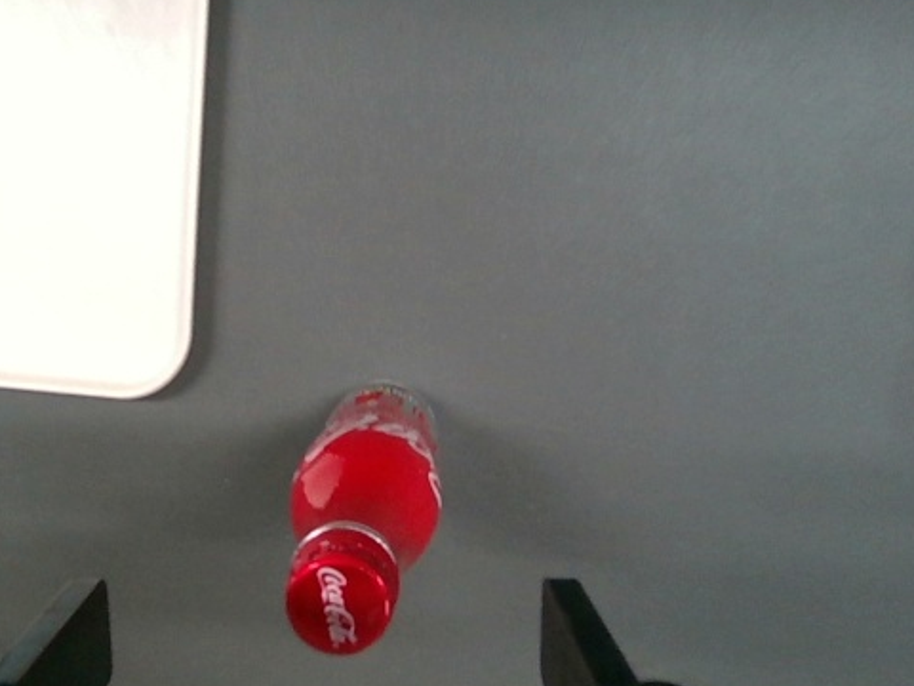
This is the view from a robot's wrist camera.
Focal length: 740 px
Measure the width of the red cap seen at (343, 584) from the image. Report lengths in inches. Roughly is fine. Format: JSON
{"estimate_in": 1}
